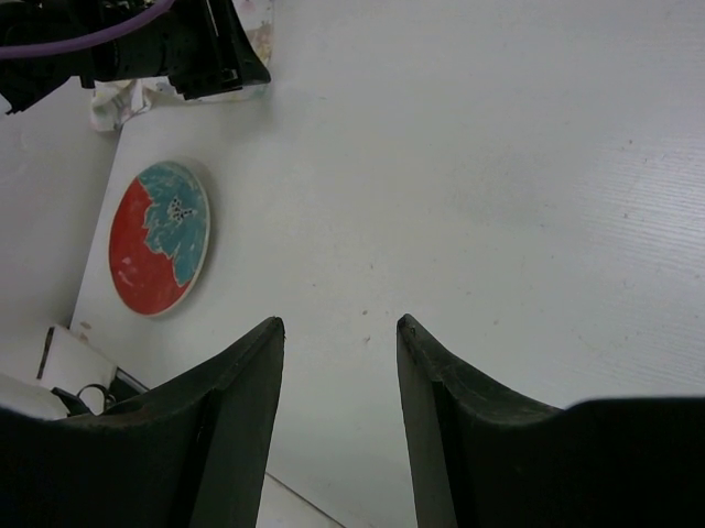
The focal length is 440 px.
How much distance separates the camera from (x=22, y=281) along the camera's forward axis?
681mm

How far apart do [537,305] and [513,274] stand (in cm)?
3.1

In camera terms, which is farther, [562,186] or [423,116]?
[423,116]

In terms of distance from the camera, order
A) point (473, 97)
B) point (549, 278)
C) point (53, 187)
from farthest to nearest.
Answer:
point (53, 187) > point (473, 97) > point (549, 278)

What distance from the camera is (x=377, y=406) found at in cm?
41.8

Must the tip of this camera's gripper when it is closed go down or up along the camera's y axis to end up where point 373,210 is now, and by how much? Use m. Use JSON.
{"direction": "up", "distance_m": 0.077}

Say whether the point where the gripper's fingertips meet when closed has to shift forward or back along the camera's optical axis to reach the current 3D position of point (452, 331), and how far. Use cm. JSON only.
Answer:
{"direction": "forward", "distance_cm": 23.9}

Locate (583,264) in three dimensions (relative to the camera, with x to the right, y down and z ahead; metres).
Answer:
(0.179, -0.002, 0.339)

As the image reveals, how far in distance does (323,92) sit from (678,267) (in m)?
0.382

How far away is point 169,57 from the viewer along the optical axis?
15.40 inches

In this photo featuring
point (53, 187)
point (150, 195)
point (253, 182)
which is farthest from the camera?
point (53, 187)

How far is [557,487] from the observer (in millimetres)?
40

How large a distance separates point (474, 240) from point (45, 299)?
706 mm

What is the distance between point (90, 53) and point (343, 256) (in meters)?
0.275

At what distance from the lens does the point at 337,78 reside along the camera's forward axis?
0.487 metres

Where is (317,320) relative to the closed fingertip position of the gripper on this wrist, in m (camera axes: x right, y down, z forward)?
(-0.034, 0.038, 0.315)

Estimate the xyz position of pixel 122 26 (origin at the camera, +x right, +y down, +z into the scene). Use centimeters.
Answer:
(-18.3, -19.0, 33.9)

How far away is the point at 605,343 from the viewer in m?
0.326

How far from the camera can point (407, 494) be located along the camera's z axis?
0.393m

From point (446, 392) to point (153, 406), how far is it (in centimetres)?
5.2

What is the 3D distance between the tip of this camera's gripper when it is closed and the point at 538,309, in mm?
256

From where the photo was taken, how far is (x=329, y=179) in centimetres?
47.7

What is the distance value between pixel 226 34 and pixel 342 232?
22.6 cm

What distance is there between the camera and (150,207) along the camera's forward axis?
0.621 m

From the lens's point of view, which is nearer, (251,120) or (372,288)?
(372,288)

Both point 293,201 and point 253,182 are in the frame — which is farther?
point 253,182

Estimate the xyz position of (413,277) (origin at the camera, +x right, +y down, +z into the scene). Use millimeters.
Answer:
(56, 10, 412)
